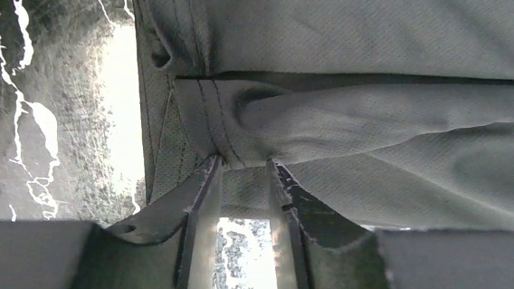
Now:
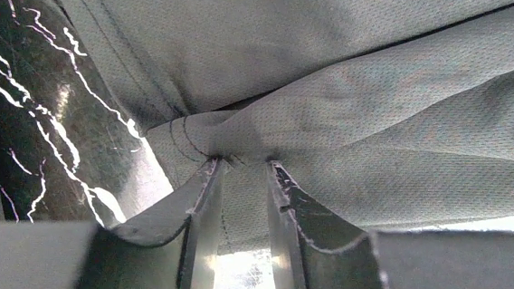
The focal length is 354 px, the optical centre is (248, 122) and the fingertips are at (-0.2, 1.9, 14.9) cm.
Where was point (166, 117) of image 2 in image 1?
[192, 59]
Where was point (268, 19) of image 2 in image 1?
[327, 2]
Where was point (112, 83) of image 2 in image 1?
out of view
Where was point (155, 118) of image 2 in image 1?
[183, 56]
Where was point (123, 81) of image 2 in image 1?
[163, 2]
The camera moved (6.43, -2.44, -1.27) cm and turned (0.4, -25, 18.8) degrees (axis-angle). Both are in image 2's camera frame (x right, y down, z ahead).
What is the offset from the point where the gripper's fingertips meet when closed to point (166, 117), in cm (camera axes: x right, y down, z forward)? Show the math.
Match in image 1: (192, 59)
Lens distortion: small
Without the rotation = (192, 59) rotated by (-0.4, 25, -18.8) degrees = (329, 57)
Shift in x = 329 - 166 = 163 px
Pixels from centre = 329 - 248 = 81 px
Depth = (focal length * move right - pixels from centre * move ahead) / shift = (354 * 6.43 - 81 * (-1.27)) / 163 = (2276.22 - (-102.87)) / 163 = 2379.09 / 163 = 14.6 cm
Right of the camera = (x - centre x) * depth / focal length = (166 - 248) * 14.6 / 354 = -3.4 cm
Down from the camera = (y - centre y) * depth / focal length = (117 - 122) * 14.6 / 354 = -0.2 cm
Offset = (right, down, depth) - fingertips = (-3.4, -0.2, 14.6) - (-0.2, 1.9, 14.9) = (-3.2, -2.1, -0.3) cm
Is that point where the fingertips would close? maybe
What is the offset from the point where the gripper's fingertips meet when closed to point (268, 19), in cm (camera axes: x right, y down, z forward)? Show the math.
Match in image 1: (327, 2)
Lens distortion: small
Without the rotation = (327, 2) rotated by (-0.4, 25, -18.8) degrees = (459, -69)
Shift in x = 459 - 268 = 191 px
Pixels from centre = 459 - 248 = 211 px
Depth = (focal length * move right - pixels from centre * move ahead) / shift = (354 * 6.43 - 211 * (-1.27)) / 191 = (2276.22 - (-267.97)) / 191 = 2544.19 / 191 = 13.3 cm
Right of the camera = (x - centre x) * depth / focal length = (268 - 248) * 13.3 / 354 = 0.8 cm
Down from the camera = (y - centre y) * depth / focal length = (19 - 122) * 13.3 / 354 = -3.9 cm
Offset = (right, down, depth) - fingertips = (0.8, -3.9, 13.3) - (-0.2, 1.9, 14.9) = (1.0, -5.8, -1.6) cm
Is that point where the fingertips would close? no
